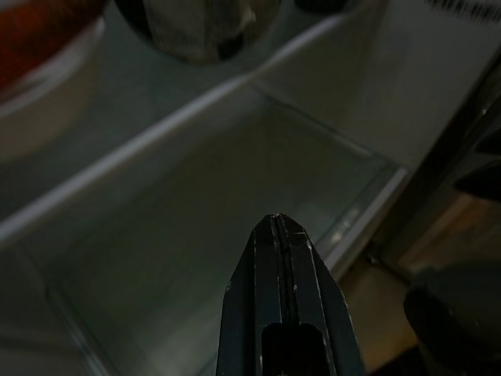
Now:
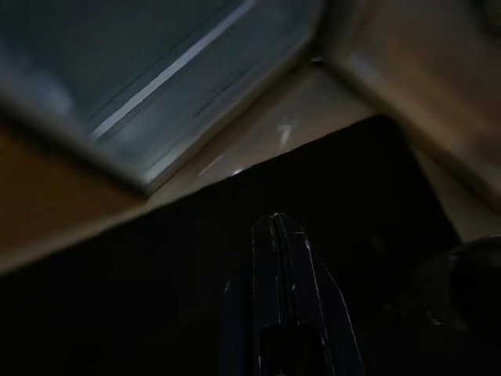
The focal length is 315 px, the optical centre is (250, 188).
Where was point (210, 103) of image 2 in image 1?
hidden
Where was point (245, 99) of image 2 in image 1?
hidden
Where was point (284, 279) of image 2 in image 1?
on the gripper
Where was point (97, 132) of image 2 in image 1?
out of view
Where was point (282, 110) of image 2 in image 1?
hidden
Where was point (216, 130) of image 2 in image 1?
hidden
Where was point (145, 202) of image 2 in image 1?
out of view
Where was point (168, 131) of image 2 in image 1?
out of view
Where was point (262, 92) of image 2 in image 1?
hidden
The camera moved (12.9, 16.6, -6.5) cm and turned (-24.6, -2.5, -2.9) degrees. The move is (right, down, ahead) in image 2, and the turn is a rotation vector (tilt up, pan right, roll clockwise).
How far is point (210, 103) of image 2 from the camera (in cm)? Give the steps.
Same point in image 1: hidden, so can't triangulate
Estimated depth ≈ 56.2 cm
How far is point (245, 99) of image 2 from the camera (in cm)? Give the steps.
Same point in image 1: hidden, so can't triangulate
Estimated depth ≈ 62.2 cm
